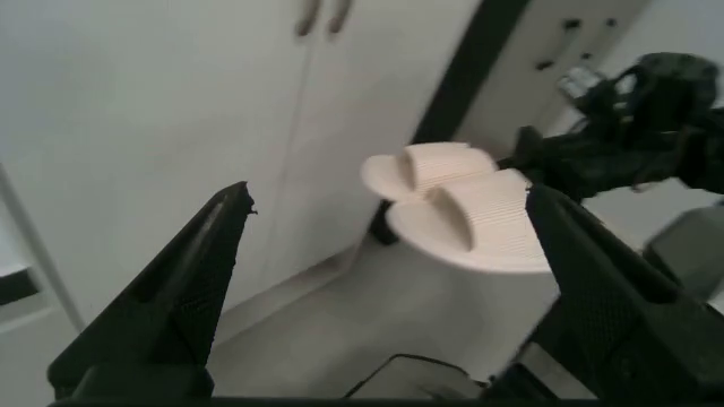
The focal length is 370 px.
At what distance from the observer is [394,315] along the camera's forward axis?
70.0 centimetres

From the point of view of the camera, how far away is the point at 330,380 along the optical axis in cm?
58.3

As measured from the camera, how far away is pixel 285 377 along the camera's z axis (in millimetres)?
562

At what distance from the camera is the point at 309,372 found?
0.580m

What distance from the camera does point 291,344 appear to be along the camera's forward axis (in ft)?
1.960

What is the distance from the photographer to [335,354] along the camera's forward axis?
61.3 centimetres

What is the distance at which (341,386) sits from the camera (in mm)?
584

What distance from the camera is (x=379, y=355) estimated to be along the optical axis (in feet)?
2.097

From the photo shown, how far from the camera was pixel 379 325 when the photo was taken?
0.676m
